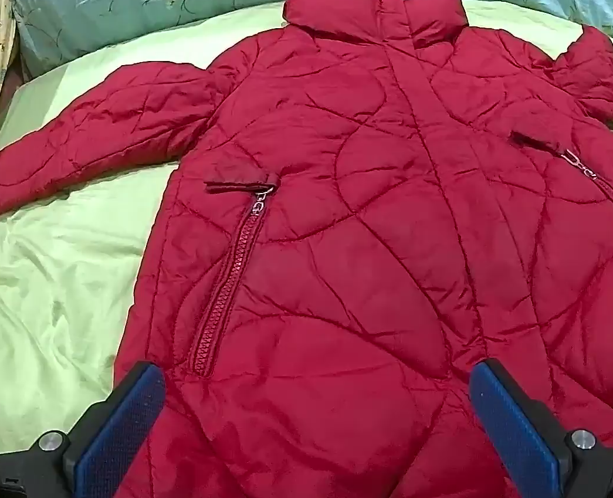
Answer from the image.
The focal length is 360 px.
Guess how far the surface at 258,447 is from the lens. Roughly is fine. -> 0.17 meters from the camera.
Guess how far the surface at 277,178 is from the lens. Roughly is fine. -> 0.29 meters from the camera.
Guess how far the surface at 188,29 is from the lens. Roughly is fine. -> 0.52 meters from the camera.
Guess how far the surface at 209,391 is from the lens. Roughly is fine. -> 0.20 meters from the camera.
Guess how far the surface at 487,253 is from the lens. Roughly is fine. -> 0.24 meters from the camera.
Guess how far the surface at 190,344 is from the lens. Roughly is fine. -> 0.22 meters from the camera.
